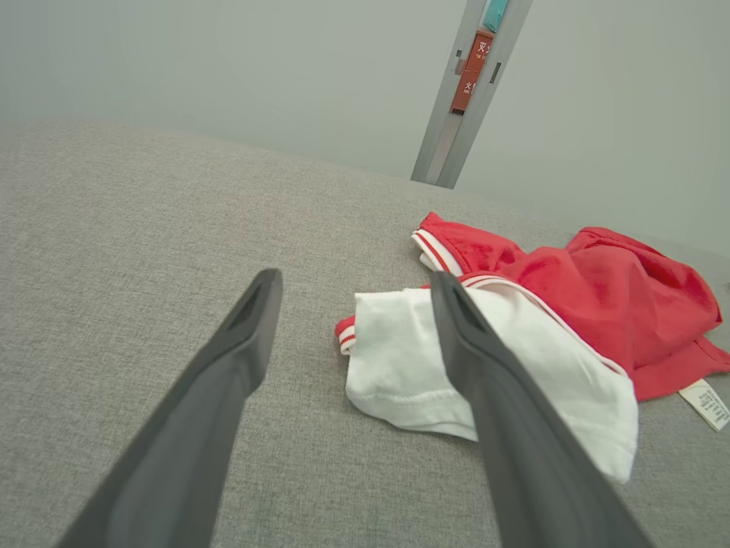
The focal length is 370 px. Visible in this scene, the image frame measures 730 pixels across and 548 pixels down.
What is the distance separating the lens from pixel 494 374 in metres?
0.074

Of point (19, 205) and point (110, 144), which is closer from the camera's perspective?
point (19, 205)

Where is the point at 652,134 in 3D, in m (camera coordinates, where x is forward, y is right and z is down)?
(0.730, 0.564, -0.275)

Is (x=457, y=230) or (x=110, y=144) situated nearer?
(x=457, y=230)

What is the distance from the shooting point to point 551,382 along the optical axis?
0.166 meters

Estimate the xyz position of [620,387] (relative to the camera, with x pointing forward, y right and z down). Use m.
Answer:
(0.158, 0.106, 0.047)

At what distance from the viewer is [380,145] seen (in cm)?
73.5

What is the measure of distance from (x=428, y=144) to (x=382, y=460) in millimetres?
670

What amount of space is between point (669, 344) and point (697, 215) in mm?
810

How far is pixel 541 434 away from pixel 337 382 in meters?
0.150

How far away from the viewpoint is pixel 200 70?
0.634m

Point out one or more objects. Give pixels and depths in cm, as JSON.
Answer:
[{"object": "sleeve", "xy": [407, 365], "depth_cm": 18.0}]

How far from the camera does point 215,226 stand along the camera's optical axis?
10.93 inches

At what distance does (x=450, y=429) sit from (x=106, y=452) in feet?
0.530

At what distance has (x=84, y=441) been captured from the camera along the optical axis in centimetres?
15.3

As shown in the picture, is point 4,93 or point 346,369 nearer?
point 346,369

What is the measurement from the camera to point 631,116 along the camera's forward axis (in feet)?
2.325

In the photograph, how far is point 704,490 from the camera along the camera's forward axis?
212 millimetres
